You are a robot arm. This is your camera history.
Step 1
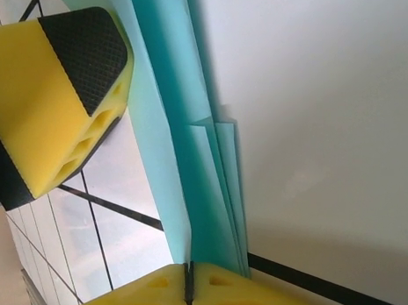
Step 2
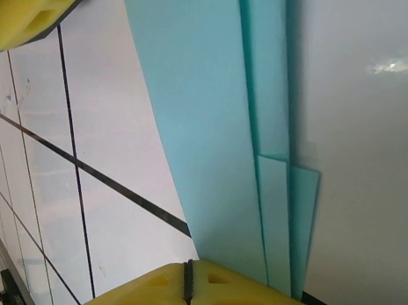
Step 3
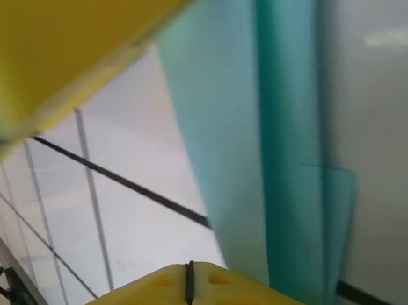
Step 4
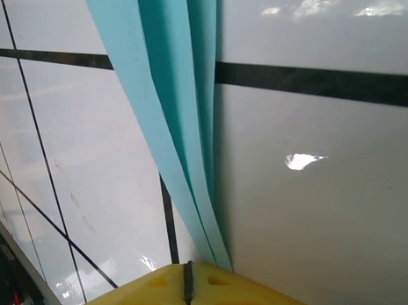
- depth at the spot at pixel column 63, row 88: 12.2 cm
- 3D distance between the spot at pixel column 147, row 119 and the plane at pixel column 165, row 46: 1.9 cm
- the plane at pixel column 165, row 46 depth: 6.8 cm
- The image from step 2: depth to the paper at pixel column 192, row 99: 8.1 cm
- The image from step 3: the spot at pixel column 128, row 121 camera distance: 12.7 cm
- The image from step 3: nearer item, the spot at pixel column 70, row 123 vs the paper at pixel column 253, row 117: the paper at pixel column 253, row 117
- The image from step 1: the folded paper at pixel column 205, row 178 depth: 8.5 cm
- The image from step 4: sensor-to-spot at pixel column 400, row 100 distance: 4.5 cm
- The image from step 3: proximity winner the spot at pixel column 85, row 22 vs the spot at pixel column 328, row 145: the spot at pixel column 85, row 22
